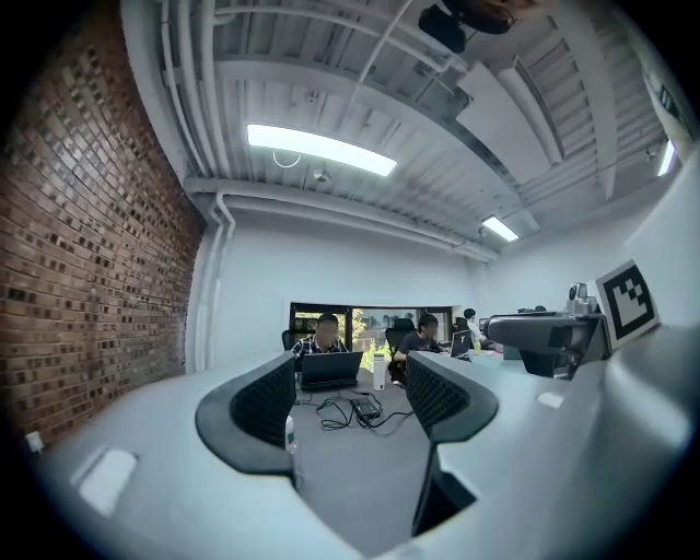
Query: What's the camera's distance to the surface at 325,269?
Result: 7.9 feet
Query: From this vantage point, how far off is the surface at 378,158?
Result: 3.6 feet
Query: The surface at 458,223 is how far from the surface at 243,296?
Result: 12.8 feet
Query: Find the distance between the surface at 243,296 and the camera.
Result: 6.0 feet
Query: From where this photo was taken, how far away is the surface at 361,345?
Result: 8.3 feet
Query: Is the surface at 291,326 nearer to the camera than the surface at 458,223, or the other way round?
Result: the surface at 291,326
